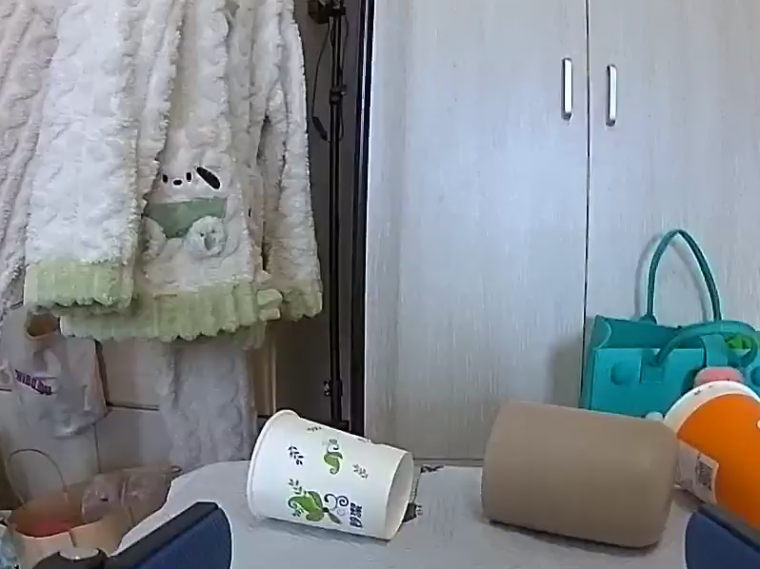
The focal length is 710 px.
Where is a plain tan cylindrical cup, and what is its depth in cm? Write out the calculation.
Location: (587, 476)
Endpoints: (484, 460), (673, 488)
Apparent size = √((673 - 484)² + (488 - 460)²) = 191 px
Actual size ≈ 10.6 cm
Depth = focal length × actual size / apparent size = 710 × 10.6 / 191 = 39.4 cm
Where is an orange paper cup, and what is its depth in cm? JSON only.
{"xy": [746, 462], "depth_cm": 39.2}
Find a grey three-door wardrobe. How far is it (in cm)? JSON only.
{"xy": [645, 16], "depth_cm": 104.2}
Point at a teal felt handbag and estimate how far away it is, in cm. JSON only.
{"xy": [640, 363], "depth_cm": 91.2}
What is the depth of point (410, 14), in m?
1.026
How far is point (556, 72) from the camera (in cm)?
105.1
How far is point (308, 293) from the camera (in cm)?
101.4
